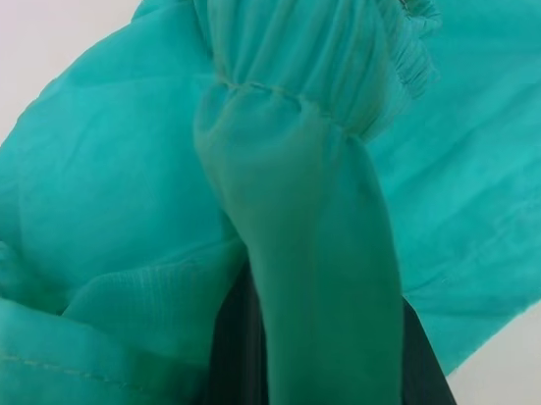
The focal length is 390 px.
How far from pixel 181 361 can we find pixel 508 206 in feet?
0.318

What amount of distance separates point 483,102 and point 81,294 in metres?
0.122

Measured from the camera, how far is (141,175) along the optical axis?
0.317 feet

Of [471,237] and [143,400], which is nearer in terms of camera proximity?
[143,400]

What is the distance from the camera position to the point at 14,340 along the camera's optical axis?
7.2cm

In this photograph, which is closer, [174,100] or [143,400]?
[143,400]

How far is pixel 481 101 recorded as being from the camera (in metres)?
0.117

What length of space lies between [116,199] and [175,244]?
0.020 meters

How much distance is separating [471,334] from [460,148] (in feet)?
0.170

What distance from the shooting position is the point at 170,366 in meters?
0.077

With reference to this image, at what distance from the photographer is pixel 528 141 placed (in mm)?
116

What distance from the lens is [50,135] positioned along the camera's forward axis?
0.102 m

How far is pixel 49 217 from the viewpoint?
0.096 meters

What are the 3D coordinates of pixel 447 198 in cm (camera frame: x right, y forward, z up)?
(4.9, 10.7, 0.1)

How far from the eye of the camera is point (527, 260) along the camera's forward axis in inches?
4.29

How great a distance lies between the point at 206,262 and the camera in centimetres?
8.7

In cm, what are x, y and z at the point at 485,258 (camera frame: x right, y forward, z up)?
(6.0, 10.7, -1.6)

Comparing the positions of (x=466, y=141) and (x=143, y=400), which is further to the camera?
(x=466, y=141)

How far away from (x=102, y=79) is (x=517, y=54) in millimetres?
129

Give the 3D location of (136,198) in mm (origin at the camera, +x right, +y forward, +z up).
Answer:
(-33, 95, 1)
